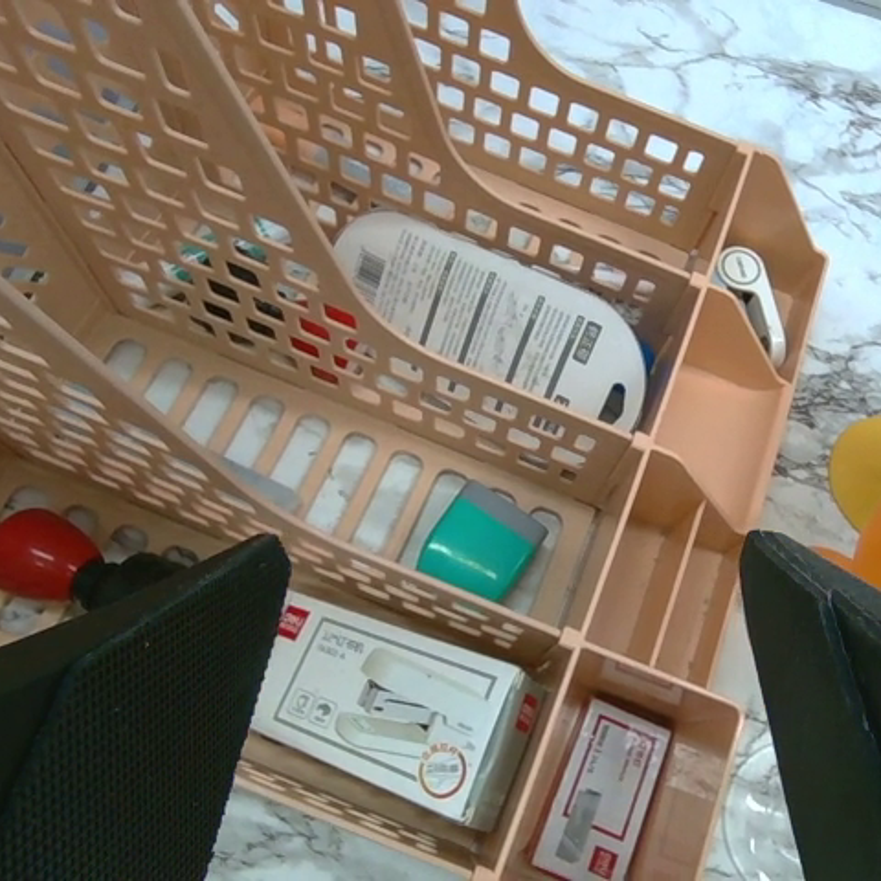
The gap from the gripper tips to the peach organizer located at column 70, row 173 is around 23.6 cm.
